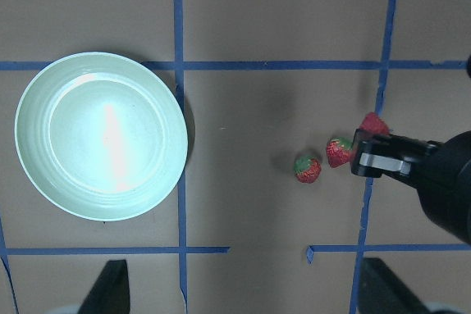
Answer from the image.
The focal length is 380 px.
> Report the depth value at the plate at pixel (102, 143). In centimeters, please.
~46.2 cm
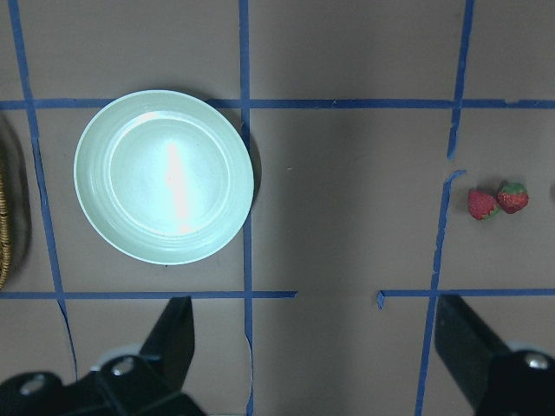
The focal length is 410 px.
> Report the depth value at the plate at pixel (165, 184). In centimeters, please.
~47.0 cm
